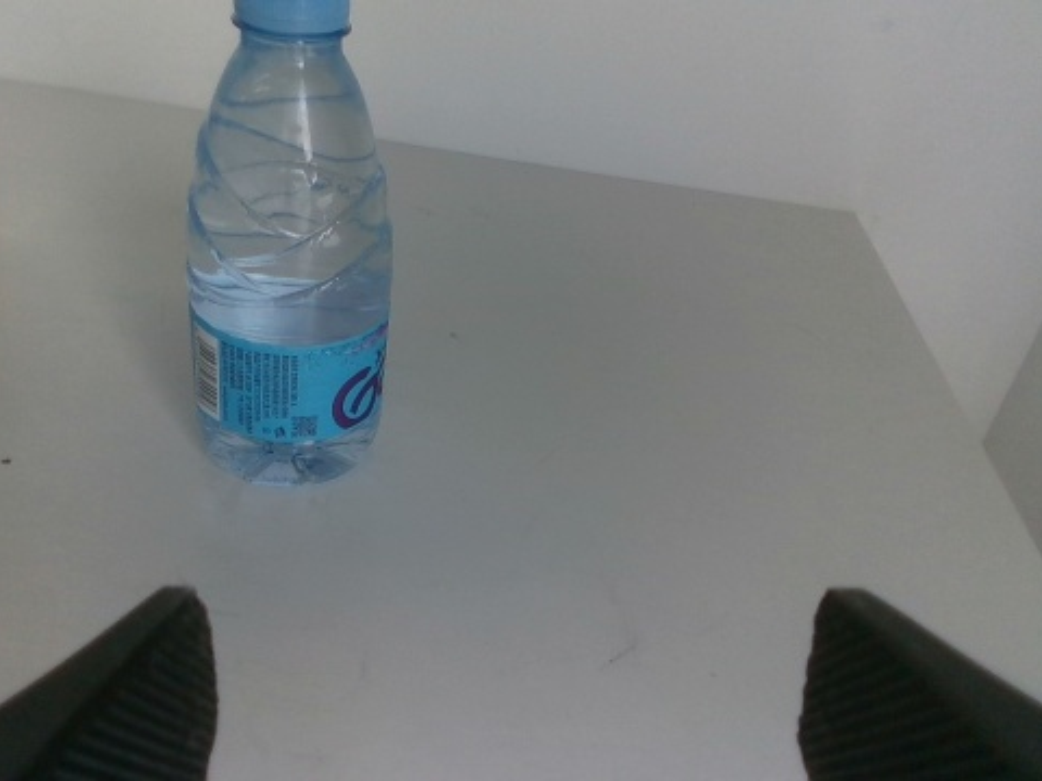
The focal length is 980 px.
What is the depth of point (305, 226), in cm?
29.4
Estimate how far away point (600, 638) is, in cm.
30.7
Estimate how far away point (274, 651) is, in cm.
28.5
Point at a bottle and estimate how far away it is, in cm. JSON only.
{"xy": [287, 263], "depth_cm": 29.8}
